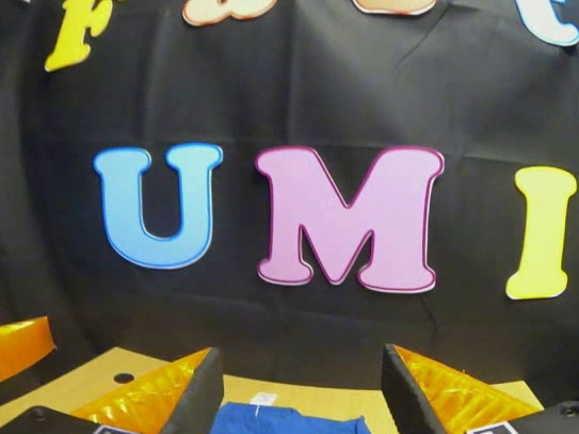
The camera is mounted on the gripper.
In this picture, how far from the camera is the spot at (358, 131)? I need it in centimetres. 64.2 centimetres
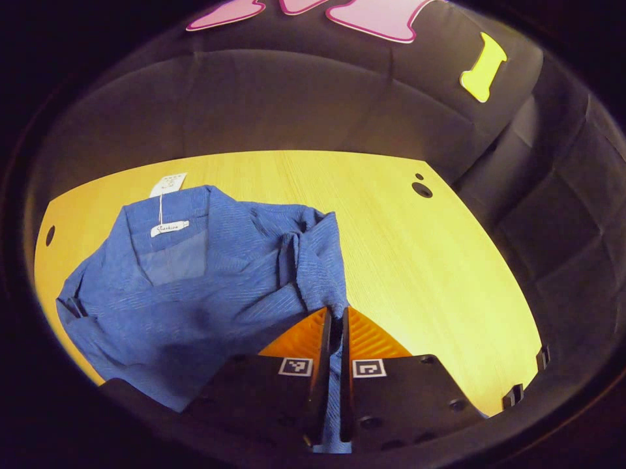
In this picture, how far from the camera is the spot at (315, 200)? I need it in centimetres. 31.8 centimetres
